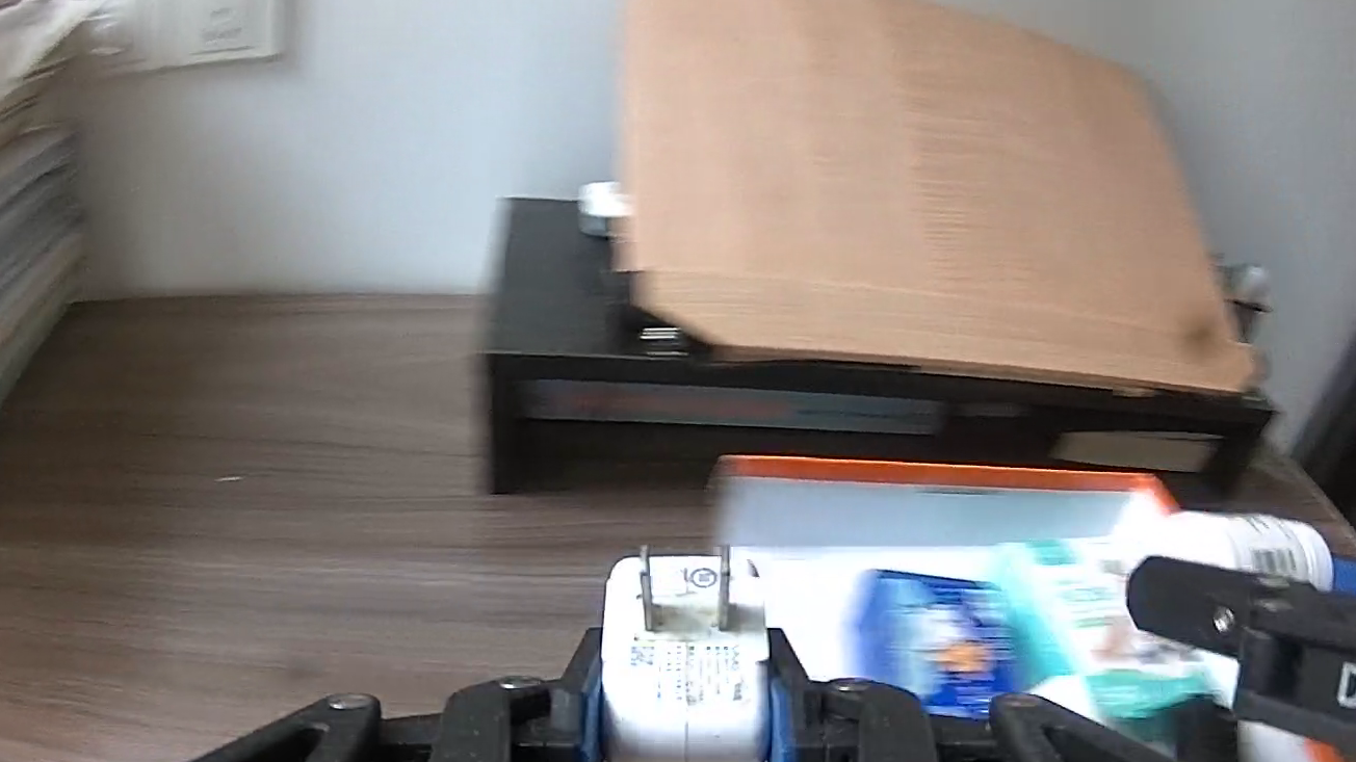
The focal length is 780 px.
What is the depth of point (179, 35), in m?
0.352
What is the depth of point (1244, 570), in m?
0.131
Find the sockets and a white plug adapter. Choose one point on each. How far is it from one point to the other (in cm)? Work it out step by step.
Sockets: pixel (209, 6), depth ~ 34.6 cm
White plug adapter: pixel (682, 686), depth ~ 11.4 cm
Gap in the image plane ~ 43.1 cm
Depth gap = 34.6 - 11.4 = 23.2 cm
Distance = sqrt(gap in the image plane**2 + depth gap**2) = sqrt(43.1**2 + 23.2**2) = 48.9 cm
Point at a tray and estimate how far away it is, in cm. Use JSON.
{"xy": [938, 477], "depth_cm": 33.1}
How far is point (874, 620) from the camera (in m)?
0.274
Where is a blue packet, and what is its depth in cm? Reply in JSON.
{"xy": [928, 639], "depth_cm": 26.8}
